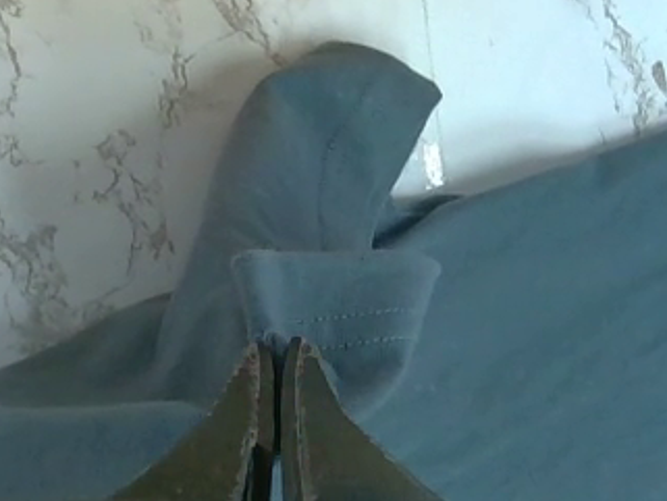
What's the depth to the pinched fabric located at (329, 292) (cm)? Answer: 17 centimeters.
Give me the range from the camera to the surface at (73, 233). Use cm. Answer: 25 centimeters.
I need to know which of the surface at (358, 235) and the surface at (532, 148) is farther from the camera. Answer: The surface at (532, 148).
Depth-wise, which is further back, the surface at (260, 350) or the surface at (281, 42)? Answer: The surface at (281, 42).
